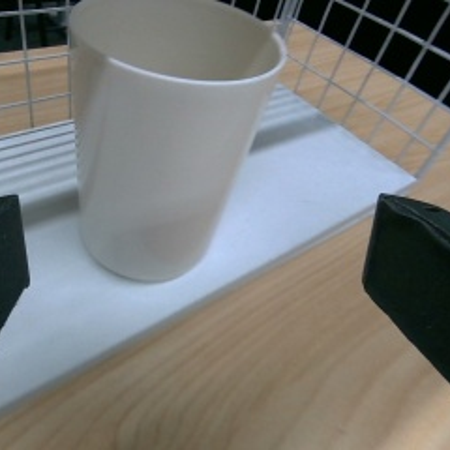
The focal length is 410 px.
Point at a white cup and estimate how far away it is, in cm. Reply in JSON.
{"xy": [179, 60], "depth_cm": 17.1}
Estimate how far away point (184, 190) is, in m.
0.152
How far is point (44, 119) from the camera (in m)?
0.288
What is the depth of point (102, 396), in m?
0.167
